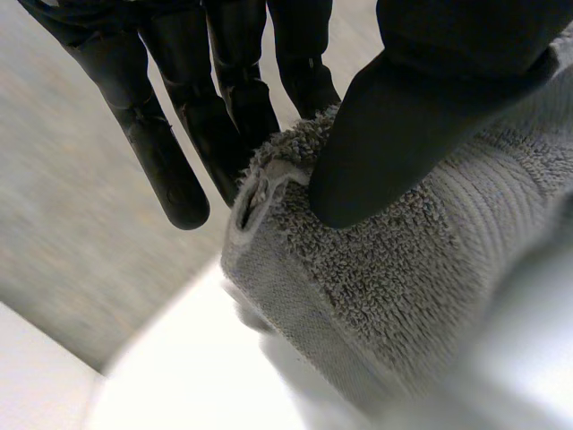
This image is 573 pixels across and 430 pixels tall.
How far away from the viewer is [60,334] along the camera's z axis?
24.36 inches

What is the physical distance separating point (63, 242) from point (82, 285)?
0.083 meters

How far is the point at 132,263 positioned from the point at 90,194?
0.142 m

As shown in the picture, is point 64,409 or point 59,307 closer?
point 64,409

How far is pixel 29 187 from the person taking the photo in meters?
0.579

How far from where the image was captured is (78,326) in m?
0.628

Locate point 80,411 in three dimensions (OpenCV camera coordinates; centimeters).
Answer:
(-30.5, 28.6, 51.3)

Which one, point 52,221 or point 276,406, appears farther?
point 52,221

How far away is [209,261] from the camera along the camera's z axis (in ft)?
2.272

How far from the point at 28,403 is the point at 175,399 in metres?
0.238

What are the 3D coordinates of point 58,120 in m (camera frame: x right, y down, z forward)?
(-0.382, -0.163, 0.582)

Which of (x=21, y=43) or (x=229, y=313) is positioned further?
(x=21, y=43)

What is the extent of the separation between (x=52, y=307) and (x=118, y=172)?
10.38 inches

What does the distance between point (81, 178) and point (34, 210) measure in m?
0.090

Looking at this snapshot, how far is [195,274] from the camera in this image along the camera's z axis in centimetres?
68.7

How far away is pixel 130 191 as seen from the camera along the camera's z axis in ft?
2.071

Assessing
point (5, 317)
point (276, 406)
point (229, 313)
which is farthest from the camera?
point (5, 317)

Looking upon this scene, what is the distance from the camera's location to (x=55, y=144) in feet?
1.917

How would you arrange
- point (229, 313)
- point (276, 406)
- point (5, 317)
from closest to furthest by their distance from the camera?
point (276, 406), point (229, 313), point (5, 317)

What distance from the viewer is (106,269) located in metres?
0.633

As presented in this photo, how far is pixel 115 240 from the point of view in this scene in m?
0.632

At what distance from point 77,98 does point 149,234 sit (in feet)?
0.852

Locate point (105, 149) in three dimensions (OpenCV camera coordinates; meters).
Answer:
(-0.318, -0.120, 0.610)
